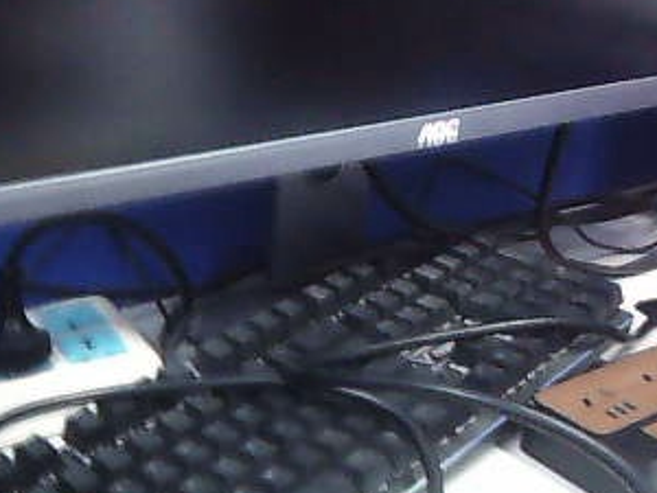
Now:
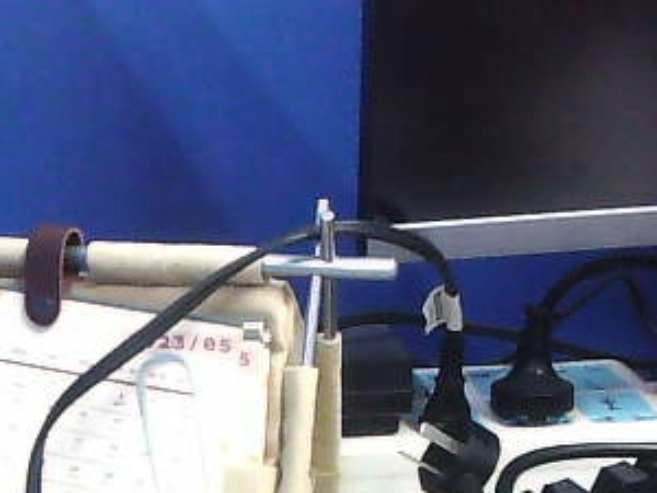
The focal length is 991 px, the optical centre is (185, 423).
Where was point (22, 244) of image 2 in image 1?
out of view
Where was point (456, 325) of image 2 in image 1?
out of view
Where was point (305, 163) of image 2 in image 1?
out of view
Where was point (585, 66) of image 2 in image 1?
out of view
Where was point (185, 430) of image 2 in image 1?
out of view
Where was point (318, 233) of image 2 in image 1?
out of view
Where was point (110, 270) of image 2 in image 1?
out of view
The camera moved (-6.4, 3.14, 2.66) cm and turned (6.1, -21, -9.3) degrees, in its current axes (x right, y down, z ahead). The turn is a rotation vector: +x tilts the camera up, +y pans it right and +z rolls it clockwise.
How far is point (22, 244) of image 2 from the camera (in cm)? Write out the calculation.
In image 1: out of view, so can't triangulate
Estimated depth ~ 38.0 cm
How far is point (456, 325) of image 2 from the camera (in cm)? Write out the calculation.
In image 1: out of view, so can't triangulate
Estimated depth ~ 43.7 cm
